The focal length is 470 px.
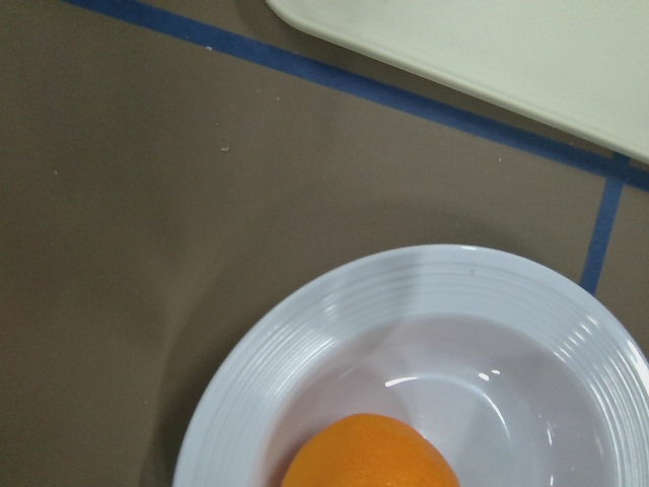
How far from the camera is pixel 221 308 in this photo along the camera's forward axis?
214 millimetres

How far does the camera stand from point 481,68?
223 millimetres

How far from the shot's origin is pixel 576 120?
22.5 centimetres

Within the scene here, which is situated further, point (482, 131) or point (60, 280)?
point (482, 131)

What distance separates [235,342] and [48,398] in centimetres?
8.4

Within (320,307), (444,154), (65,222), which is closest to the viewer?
(320,307)

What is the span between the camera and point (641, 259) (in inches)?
9.49

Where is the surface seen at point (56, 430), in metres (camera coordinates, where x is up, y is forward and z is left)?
(-0.081, 0.205, 0.117)

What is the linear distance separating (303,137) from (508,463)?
0.183 meters

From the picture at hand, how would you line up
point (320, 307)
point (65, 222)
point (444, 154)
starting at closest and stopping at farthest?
point (320, 307) → point (65, 222) → point (444, 154)

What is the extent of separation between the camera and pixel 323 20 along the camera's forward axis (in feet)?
0.678

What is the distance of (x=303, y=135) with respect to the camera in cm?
21.8

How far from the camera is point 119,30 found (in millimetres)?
207

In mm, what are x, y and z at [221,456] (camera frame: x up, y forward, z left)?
(-82, 184, 40)

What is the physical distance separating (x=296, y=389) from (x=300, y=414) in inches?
0.64

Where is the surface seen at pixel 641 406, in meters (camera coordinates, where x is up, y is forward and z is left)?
(-0.070, 0.204, -0.138)

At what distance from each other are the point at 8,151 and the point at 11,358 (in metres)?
0.090

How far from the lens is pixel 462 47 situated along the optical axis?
22.2 cm

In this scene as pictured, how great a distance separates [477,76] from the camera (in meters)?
0.220

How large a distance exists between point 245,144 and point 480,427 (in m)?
0.172

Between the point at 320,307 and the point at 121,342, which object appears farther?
the point at 121,342

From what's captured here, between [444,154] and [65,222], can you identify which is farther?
[444,154]

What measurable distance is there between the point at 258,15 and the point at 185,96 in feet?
0.163
